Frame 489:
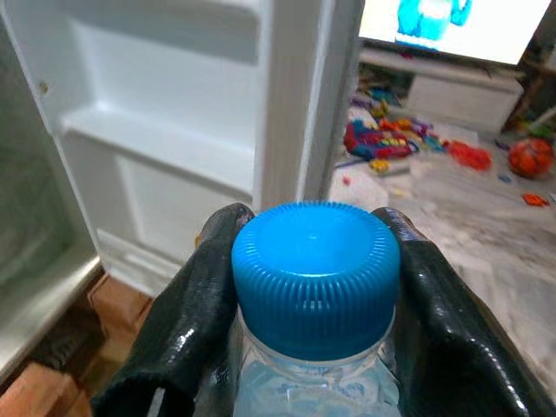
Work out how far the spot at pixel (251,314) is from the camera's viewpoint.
Roughly 2.6 inches.
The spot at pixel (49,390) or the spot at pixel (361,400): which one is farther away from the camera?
The spot at pixel (49,390), I'd say.
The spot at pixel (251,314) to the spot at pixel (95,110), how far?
I get 23.2 inches.
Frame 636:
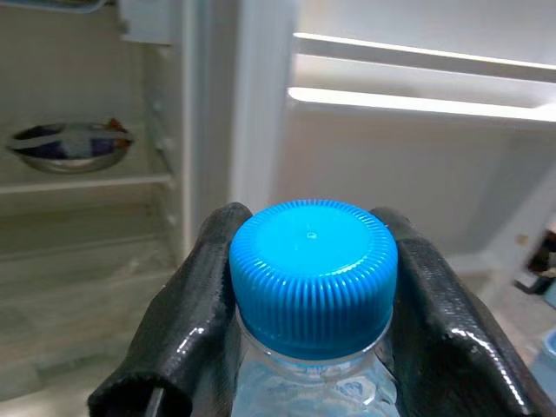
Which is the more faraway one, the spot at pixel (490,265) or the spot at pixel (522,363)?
It would be the spot at pixel (490,265).
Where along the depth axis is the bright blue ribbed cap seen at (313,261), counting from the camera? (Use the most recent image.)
2.5 inches.
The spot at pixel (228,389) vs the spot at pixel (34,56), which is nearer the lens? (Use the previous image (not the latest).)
It looks like the spot at pixel (228,389) is nearer.
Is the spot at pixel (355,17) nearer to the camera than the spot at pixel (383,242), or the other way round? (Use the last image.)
It looks like the spot at pixel (383,242) is nearer.
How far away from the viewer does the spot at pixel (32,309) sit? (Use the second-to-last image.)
I'd estimate 27.4 inches.
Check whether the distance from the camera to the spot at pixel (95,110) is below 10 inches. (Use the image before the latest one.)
No
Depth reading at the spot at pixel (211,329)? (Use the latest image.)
The depth is 2.2 inches.
